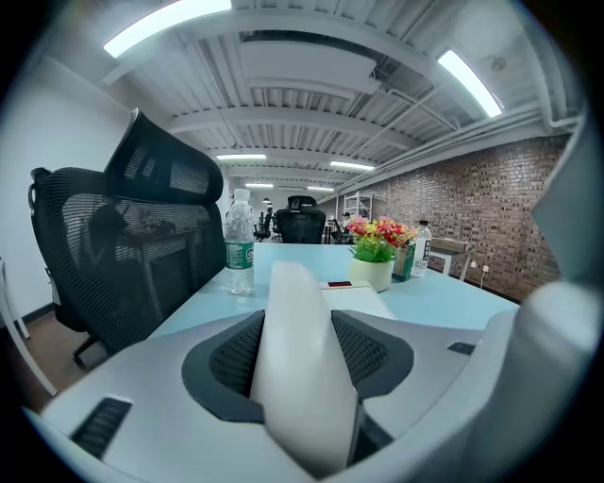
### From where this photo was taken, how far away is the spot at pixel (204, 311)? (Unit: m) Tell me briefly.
0.211 meters or so.

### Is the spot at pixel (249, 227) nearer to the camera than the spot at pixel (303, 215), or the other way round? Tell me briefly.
Closer: the spot at pixel (249, 227)

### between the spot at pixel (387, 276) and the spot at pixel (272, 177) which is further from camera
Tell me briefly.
The farther one is the spot at pixel (272, 177).

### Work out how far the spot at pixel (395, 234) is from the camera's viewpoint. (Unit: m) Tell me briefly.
Somewhere near 0.283 meters.

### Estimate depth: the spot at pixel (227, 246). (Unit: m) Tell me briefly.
The spot at pixel (227, 246) sits about 0.269 meters away.

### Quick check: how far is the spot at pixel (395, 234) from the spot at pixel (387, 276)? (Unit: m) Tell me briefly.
0.110 meters or so.

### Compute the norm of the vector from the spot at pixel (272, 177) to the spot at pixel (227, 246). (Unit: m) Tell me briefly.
I get 4.640 meters.

